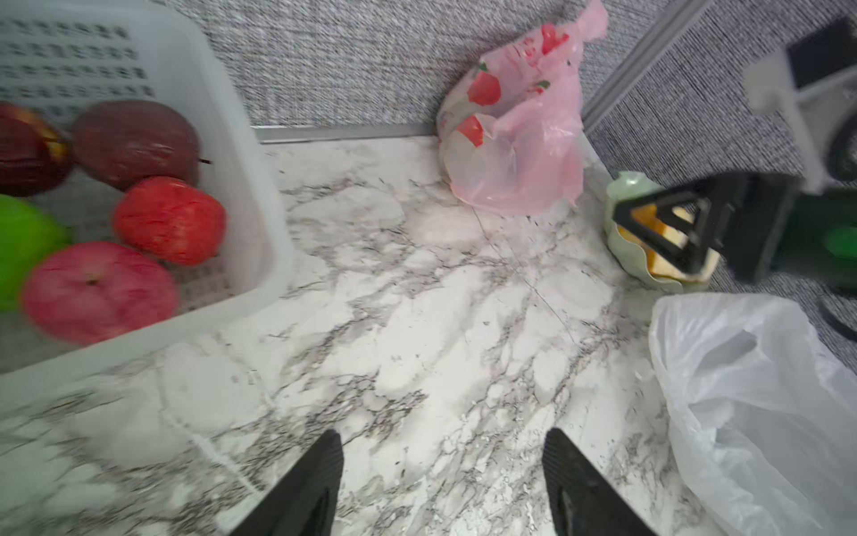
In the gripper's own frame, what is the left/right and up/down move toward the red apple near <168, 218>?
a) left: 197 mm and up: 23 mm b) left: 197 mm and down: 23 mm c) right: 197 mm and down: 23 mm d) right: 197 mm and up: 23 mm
a
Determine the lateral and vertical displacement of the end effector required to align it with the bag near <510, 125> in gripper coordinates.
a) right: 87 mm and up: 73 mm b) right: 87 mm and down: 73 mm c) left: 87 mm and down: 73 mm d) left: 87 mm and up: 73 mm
a
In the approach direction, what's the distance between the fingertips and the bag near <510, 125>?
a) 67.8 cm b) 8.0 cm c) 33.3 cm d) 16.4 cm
c
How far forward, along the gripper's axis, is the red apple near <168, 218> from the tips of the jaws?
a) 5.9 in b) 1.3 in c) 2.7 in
a
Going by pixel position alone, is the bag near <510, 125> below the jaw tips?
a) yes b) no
b
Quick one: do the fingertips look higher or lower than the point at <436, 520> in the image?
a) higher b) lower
a
